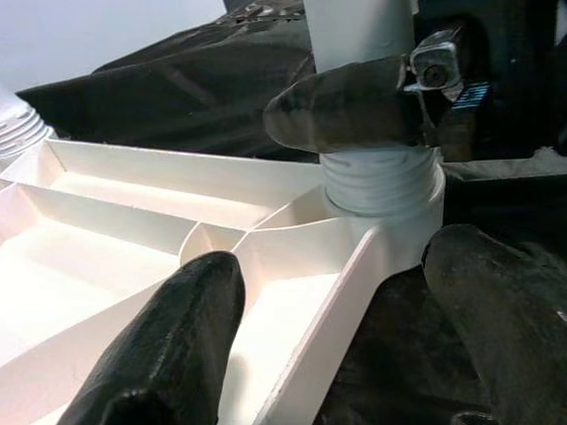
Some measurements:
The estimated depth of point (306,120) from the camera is 13.8 cm.
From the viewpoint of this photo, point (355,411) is 12.9 cm away.
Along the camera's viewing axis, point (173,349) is 6.3 cm out.
